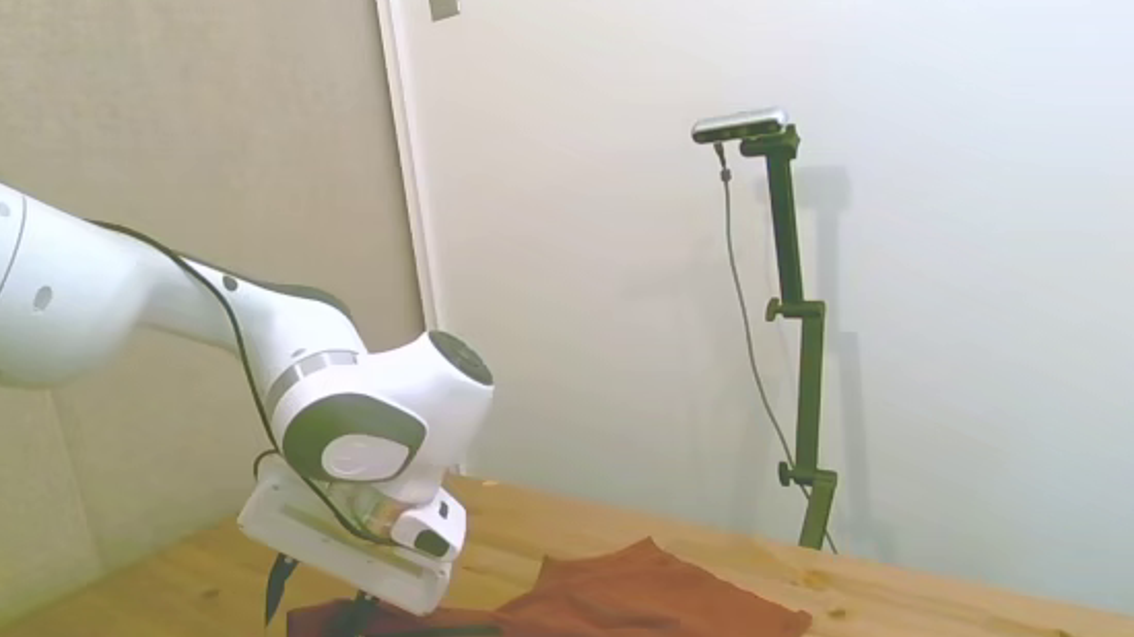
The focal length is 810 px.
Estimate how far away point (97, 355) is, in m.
0.48
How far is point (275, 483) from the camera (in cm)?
71.5
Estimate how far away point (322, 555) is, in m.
0.74
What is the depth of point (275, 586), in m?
0.77
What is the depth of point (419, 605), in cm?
75.9
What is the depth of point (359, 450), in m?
0.61
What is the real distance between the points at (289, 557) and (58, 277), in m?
0.39
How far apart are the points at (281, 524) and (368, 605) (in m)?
0.12
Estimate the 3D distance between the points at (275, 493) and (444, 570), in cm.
16.5
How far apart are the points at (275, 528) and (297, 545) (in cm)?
2.6
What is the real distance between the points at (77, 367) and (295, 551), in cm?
32.2
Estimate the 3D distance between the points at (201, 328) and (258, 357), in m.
0.05
